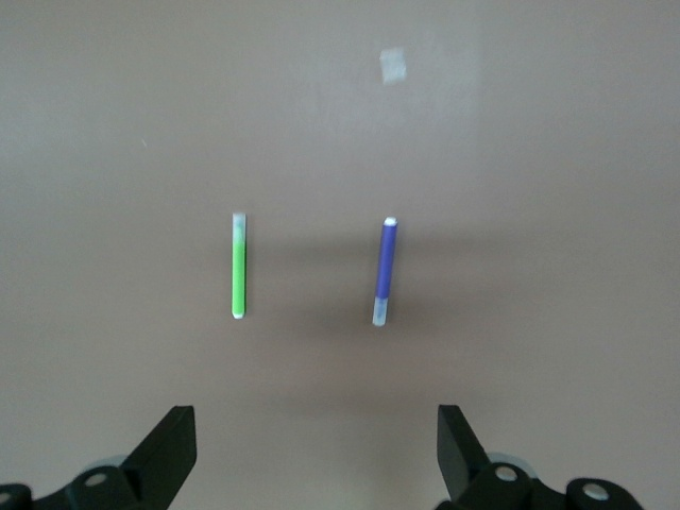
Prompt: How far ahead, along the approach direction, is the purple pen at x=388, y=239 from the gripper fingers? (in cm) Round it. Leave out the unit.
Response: 32

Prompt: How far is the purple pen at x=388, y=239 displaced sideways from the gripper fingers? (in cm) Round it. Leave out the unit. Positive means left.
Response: -6

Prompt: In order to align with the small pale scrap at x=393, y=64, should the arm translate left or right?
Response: right

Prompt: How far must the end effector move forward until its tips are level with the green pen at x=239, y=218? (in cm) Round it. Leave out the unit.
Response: 33

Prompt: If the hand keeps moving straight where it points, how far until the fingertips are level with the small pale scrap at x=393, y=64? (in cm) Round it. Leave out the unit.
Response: 29

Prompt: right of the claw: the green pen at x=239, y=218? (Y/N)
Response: N

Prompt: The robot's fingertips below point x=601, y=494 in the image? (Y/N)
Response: N

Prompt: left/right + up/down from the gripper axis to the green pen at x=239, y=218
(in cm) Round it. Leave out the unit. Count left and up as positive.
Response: (11, 8)

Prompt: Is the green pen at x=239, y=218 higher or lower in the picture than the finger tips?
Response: higher

